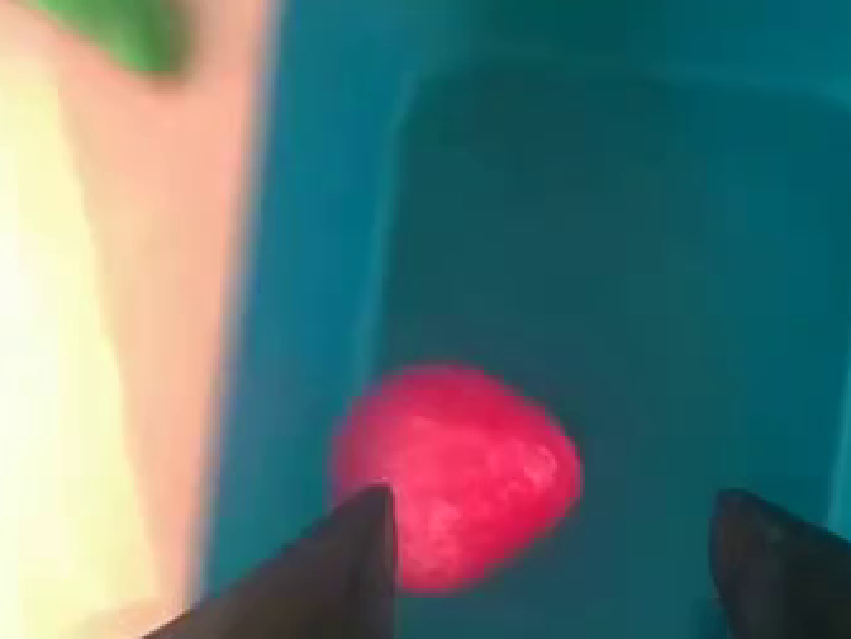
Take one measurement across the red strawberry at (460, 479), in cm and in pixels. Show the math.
Actual span ≈ 4.1 cm
Opposite edges: (386, 378), (515, 554)
Span in pixels = √((515 - 386)² + (554 - 378)²) = 218 px
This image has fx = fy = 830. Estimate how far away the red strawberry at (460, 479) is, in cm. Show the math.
Depth = focal length · actual span / span in pixels = 830 · 4.1 / 218 = 15.6 cm
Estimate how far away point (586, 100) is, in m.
0.19
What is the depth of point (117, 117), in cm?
20.0
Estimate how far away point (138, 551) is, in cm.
19.9
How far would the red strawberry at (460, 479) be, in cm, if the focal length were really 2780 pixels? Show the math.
Depth = focal length · actual span / span in pixels = 2780 · 4.1 / 218 = 52.3 cm
